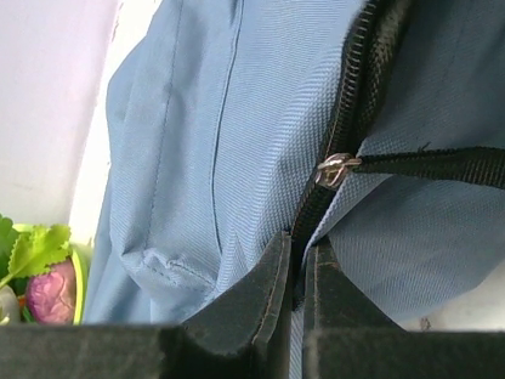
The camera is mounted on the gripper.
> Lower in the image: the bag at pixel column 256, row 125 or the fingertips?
the fingertips
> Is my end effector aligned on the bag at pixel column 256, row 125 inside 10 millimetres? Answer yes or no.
no
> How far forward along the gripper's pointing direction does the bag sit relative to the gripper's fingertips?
67 millimetres
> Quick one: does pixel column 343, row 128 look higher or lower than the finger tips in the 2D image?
higher
